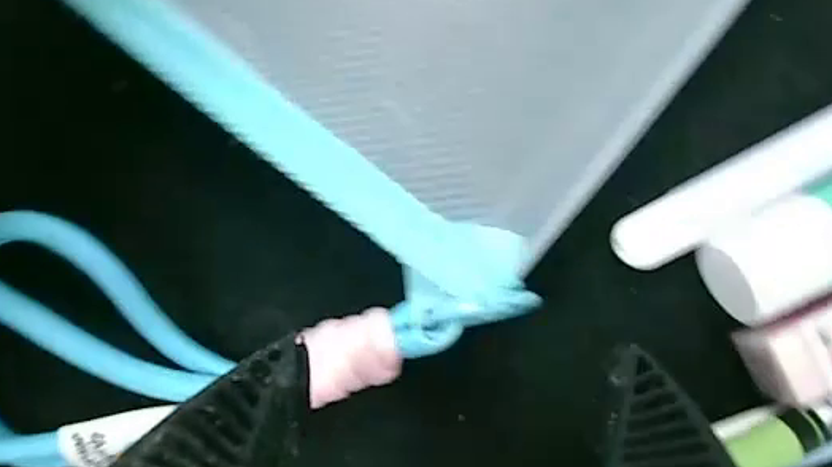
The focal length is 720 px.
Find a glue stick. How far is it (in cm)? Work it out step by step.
Position in the image: (808, 243)
Opposite edges: (781, 199), (826, 292)
Apparent size = √((826 - 781)² + (292 - 199)²) = 103 px
True size ≈ 2.2 cm
Depth = focal length × true size / apparent size = 720 × 2.2 / 103 = 15.4 cm
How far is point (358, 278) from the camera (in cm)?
16.4
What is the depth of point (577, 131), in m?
0.162
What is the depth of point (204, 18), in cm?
15.9
